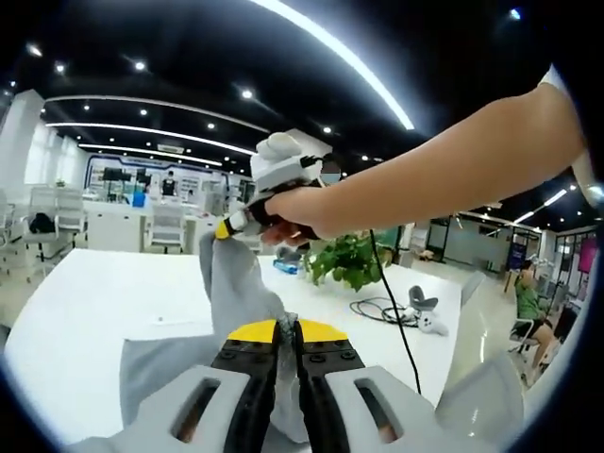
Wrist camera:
Which is closer to the camera if you compare point <148, 118> and point <359, 84>?
Answer:
point <359, 84>
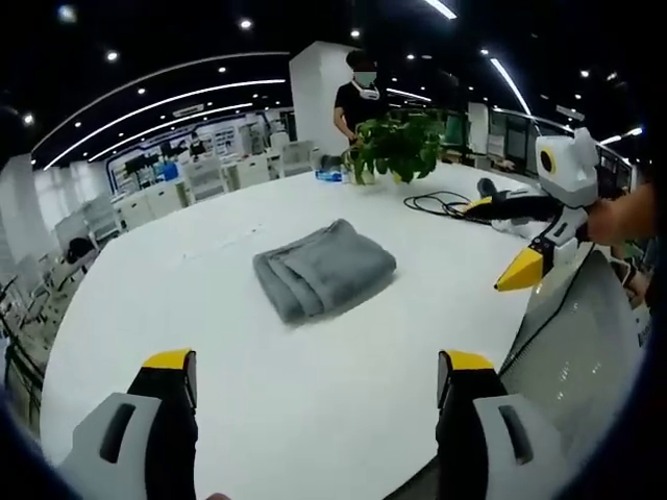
Which is closer to the camera if you compare point <426, 386> and point <328, 231>?
Answer:
point <426, 386>
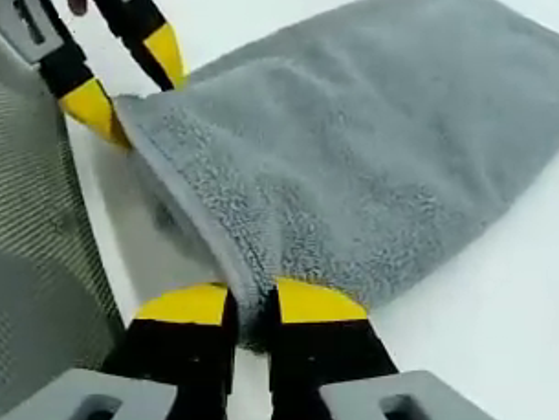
Which is closer to the camera if you compare point <241, 224> and point <481, 187>?
Answer:
point <241, 224>
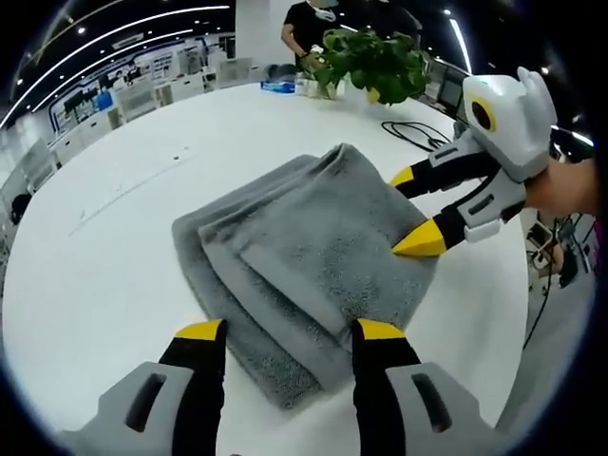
Which is closer to the camera if you compare point <439, 275> and point <190, 350>?
Answer:
point <190, 350>
